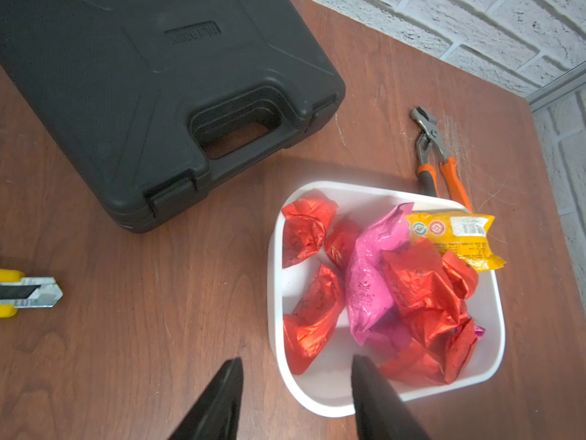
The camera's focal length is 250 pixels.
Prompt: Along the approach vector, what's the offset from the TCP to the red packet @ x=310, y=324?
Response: 3.4 in

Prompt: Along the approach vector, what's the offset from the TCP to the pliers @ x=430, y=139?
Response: 13.0 in

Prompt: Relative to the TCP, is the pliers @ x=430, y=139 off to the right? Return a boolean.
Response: true

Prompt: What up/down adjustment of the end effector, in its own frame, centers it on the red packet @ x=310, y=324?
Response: 2.9 in down

